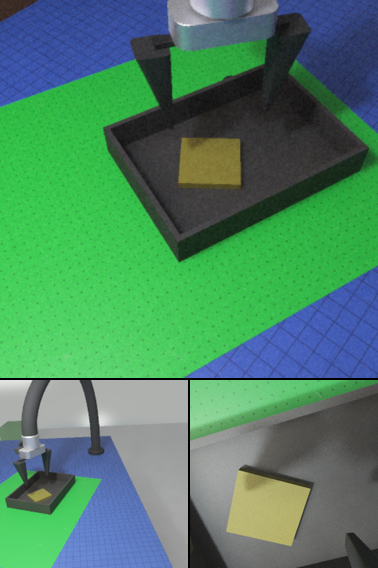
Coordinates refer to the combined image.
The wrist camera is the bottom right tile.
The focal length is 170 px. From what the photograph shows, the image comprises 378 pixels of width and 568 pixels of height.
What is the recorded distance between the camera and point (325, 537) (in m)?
0.18

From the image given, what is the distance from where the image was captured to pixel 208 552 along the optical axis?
0.641 feet

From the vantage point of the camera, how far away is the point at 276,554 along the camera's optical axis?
0.19 metres

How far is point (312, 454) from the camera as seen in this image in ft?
0.49

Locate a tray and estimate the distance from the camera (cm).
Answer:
[347, 477], 15.6 cm

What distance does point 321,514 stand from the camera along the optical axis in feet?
0.56

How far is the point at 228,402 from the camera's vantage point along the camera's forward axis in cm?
14.2

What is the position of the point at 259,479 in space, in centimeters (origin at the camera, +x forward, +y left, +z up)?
(15.3, 2.1, -0.5)

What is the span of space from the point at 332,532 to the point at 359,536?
0.094ft

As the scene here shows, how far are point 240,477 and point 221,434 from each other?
0.162 ft

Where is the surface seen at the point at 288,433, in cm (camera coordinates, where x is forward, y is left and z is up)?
(14.5, -0.4, 3.6)

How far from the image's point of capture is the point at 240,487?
0.16m

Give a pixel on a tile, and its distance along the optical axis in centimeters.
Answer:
[267,506], 16.2 centimeters

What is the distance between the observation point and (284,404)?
0.14 metres
